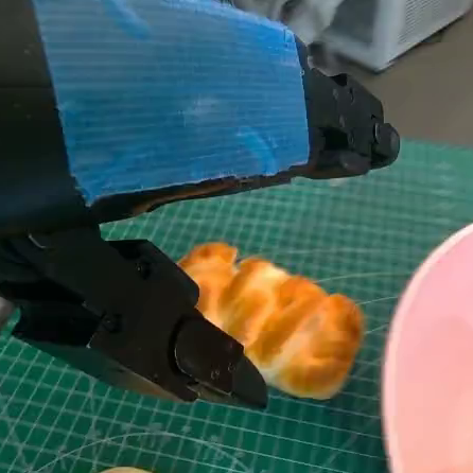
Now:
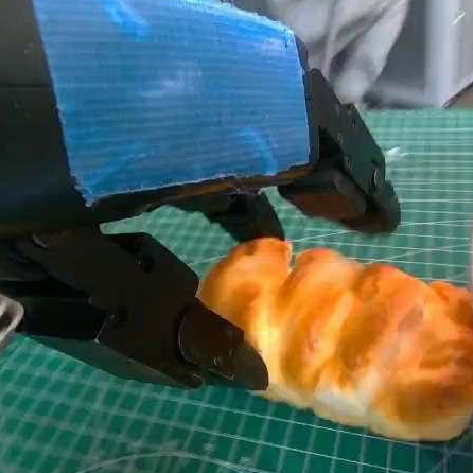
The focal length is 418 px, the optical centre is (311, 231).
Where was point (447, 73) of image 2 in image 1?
[392, 34]
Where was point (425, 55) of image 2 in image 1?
[374, 12]
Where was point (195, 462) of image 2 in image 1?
[175, 440]
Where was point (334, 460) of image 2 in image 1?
[278, 439]
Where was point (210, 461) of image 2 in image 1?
[187, 439]
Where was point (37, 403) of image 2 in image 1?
[35, 392]
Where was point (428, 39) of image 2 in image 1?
out of view
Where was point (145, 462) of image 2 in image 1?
[136, 440]
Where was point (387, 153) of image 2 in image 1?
hidden
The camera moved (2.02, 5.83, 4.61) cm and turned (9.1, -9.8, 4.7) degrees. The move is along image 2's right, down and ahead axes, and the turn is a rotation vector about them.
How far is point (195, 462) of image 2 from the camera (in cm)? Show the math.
Same point in image 1: (175, 440)
Lens distortion: small
With the camera's turn undone = (175, 440) rotated by (-9.1, 9.8, -4.7) degrees = (262, 529)
Parallax in x = 262 − 195 = 67 px
Pixels from centre = 262 − 311 = -49 px
Depth = (focal length × move right − pixels from centre × move ahead) / parallax = (418 × 2.02 − (-49) × 4.61) / 67 = (844.36 − (-225.89)) / 67 = 1070.25 / 67 = 16.0 cm
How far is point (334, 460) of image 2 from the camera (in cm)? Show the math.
Same point in image 1: (278, 439)
Lens distortion: small
With the camera's turn undone = (278, 439) rotated by (-9.1, 9.8, -4.7) degrees = (372, 530)
Parallax in y = 530 − 460 = 70 px
Pixels from centre = 530 − 231 = 299 px
Depth = (focal length × move down − pixels from centre × move ahead) / parallax = (418 × 5.83 − 299 × 4.61) / 70 = (2436.94 − 1378.39) / 70 = 1058.55 / 70 = 15.1 cm
